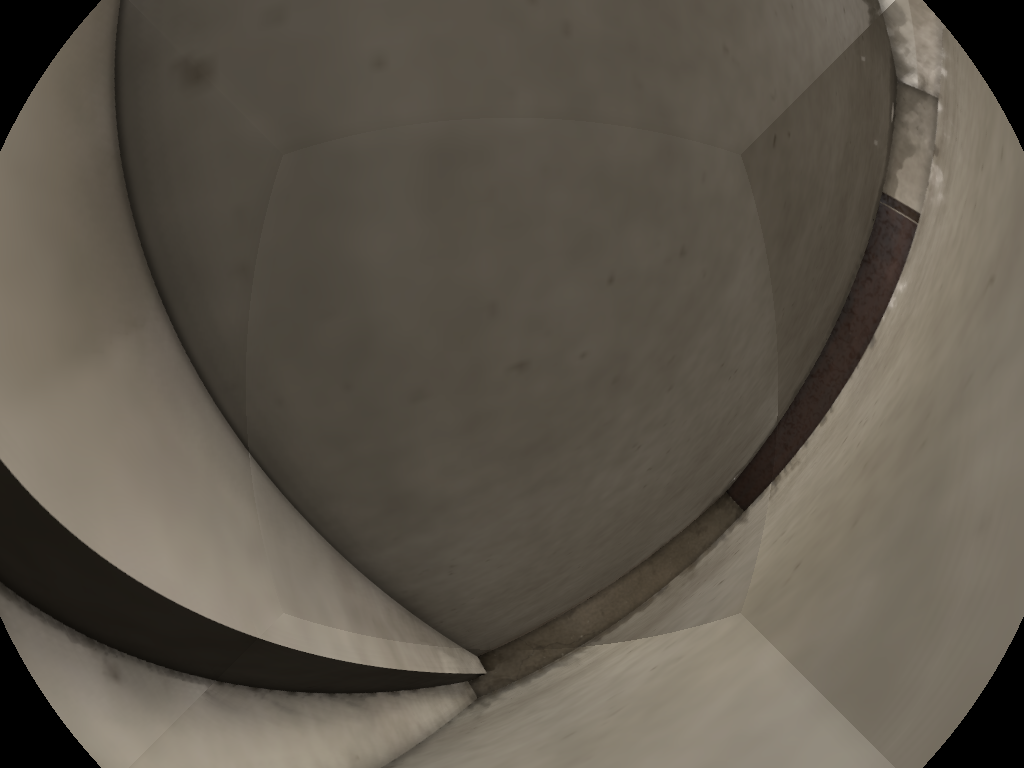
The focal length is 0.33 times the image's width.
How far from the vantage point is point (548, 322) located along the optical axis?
19.4 cm

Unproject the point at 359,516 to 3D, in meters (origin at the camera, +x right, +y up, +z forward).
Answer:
(-0.111, -0.096, 0.217)

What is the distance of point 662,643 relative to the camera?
24.3 cm

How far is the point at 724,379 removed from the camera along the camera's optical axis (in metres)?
0.429

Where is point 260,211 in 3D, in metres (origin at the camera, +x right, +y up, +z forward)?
(-0.092, 0.063, 0.089)

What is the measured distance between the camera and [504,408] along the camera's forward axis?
0.727 feet

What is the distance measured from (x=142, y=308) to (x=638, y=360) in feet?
1.028

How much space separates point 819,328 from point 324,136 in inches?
50.23

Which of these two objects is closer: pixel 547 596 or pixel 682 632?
pixel 682 632

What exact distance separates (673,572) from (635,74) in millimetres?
2093

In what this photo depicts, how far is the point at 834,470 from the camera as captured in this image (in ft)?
0.769

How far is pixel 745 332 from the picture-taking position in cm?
37.4

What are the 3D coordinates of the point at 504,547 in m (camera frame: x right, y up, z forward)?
(-0.009, -0.200, 0.383)

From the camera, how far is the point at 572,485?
1.177ft

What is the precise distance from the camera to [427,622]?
1.548 feet

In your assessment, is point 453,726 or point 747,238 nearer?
point 747,238

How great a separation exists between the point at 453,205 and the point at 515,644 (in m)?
1.803

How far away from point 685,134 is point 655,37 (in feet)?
0.218

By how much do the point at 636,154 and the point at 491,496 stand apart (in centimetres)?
27.7

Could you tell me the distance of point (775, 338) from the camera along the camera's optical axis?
0.483 metres

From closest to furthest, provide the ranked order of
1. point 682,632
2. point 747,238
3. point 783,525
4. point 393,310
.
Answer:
1. point 393,310
2. point 682,632
3. point 747,238
4. point 783,525

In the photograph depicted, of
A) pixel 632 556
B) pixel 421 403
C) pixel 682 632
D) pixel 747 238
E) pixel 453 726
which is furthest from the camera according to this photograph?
pixel 632 556

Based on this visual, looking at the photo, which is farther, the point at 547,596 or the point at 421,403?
the point at 547,596
